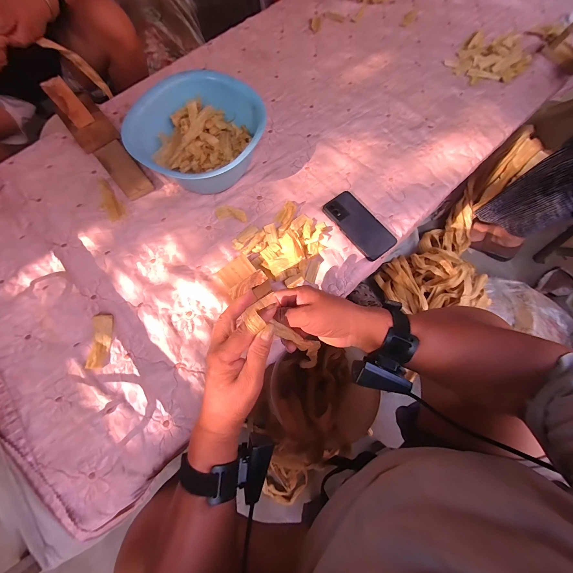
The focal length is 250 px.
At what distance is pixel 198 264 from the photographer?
1.731 feet

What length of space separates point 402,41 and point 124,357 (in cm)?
111.0

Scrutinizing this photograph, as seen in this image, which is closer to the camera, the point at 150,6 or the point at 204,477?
the point at 204,477

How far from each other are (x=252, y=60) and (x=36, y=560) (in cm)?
112.9

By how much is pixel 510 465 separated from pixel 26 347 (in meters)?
0.75

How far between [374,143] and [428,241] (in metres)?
0.44

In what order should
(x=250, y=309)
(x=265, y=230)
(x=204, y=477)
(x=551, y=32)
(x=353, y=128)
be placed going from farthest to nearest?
(x=551, y=32) > (x=353, y=128) > (x=265, y=230) > (x=250, y=309) > (x=204, y=477)

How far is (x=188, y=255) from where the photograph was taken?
531 millimetres

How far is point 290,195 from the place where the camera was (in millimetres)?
576

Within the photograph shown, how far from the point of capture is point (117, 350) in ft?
1.57

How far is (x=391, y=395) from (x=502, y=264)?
0.61 m

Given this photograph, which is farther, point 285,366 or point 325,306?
point 285,366

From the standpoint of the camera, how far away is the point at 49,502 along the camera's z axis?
0.41 metres

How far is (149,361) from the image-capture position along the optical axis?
0.47 m

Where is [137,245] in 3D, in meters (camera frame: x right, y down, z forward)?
(-0.319, -0.088, 0.539)

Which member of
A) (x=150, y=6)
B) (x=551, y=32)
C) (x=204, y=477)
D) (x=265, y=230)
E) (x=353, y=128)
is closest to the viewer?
(x=204, y=477)

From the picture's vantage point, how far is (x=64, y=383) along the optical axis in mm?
459

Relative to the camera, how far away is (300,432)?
21.23 inches

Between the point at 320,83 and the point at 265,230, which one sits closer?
the point at 265,230

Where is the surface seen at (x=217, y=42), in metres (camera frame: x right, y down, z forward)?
(-0.196, -0.694, 0.715)

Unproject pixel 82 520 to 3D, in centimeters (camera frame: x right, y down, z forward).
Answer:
(-32.4, 37.3, 40.0)

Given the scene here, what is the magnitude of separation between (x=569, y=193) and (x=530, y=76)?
0.35 meters

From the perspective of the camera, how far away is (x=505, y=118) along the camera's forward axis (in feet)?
2.06
